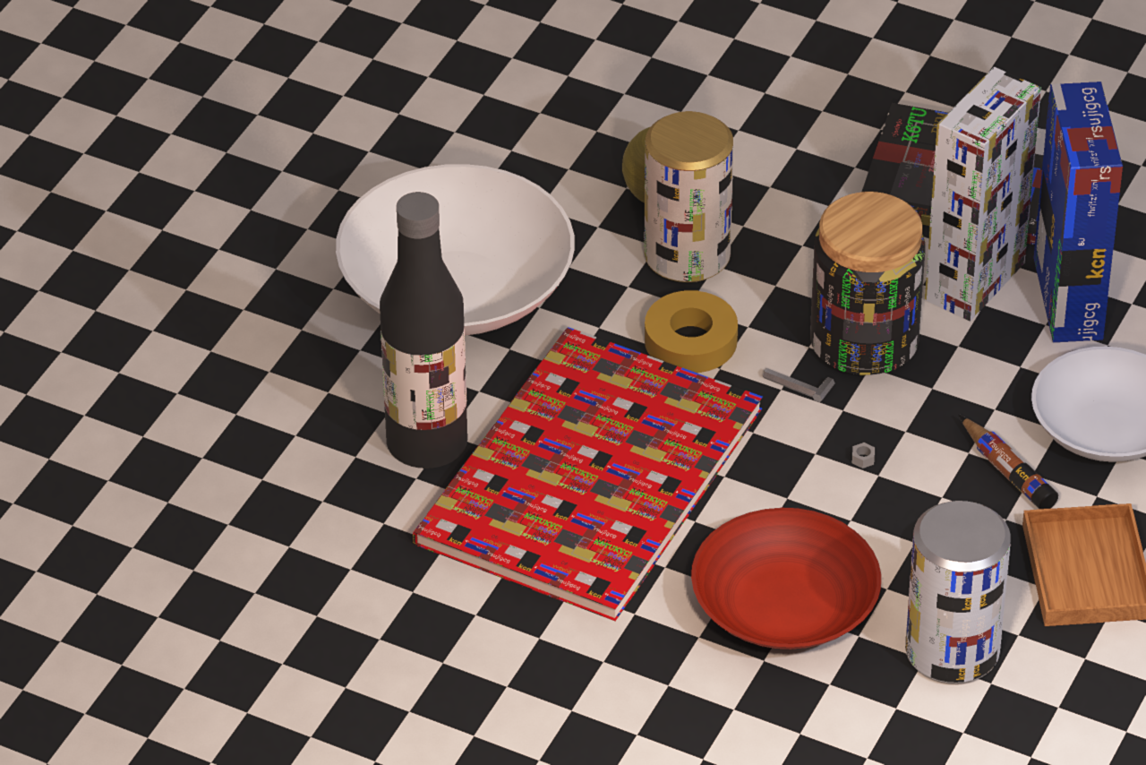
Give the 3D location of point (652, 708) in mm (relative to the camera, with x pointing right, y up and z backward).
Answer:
(55, -225, -3002)

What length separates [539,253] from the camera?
3.306 m

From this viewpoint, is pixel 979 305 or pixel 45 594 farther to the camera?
pixel 979 305

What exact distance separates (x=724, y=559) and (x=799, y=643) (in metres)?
0.107

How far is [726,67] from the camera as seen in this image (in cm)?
348.7

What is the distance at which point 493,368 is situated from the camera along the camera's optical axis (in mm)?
3242

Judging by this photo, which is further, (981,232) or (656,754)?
(981,232)

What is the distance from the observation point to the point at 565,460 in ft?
10.349

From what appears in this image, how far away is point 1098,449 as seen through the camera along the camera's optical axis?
10.411 ft

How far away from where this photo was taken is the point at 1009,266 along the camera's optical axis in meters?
3.296

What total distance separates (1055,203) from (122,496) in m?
0.719

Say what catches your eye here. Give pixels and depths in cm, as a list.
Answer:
- bottle (423, 344): 308.0 cm
- can (688, 196): 324.1 cm

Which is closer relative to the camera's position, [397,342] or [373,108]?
[397,342]

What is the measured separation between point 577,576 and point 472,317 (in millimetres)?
286

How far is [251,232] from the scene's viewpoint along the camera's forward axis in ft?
10.991

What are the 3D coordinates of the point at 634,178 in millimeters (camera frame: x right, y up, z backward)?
(47, 157, -3338)

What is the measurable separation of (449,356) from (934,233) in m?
0.396

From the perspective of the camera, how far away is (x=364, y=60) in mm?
3495
